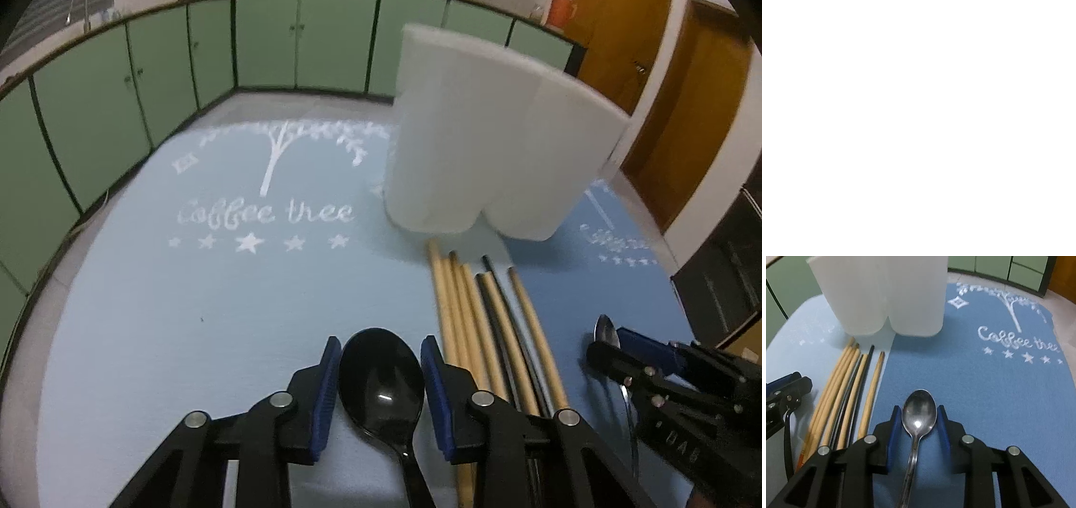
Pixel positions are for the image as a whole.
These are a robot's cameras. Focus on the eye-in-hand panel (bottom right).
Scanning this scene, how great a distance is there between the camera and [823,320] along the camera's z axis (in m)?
0.225

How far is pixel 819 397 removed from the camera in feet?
0.491

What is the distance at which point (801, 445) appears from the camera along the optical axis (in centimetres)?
12.0

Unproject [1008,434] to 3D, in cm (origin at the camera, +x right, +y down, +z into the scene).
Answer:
(8.0, 4.8, 11.9)

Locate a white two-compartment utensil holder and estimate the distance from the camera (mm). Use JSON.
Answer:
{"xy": [888, 283], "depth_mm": 125}

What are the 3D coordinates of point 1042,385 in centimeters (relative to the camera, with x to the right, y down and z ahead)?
(14.0, 0.6, 13.7)

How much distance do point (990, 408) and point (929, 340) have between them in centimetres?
10.2

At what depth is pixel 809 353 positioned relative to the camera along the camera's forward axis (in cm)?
18.8

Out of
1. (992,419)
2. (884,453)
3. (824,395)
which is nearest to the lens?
(884,453)

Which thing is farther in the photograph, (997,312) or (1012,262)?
(1012,262)

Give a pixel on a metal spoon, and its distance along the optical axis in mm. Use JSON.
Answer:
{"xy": [918, 411], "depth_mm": 127}

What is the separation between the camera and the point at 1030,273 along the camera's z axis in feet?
3.206

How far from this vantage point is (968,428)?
0.126 meters

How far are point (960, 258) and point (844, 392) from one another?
176.4 centimetres

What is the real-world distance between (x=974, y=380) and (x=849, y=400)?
12.6 centimetres

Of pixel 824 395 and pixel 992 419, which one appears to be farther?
pixel 824 395

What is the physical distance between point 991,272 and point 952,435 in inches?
70.18

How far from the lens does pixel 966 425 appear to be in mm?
128

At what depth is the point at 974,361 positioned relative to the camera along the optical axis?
160 mm
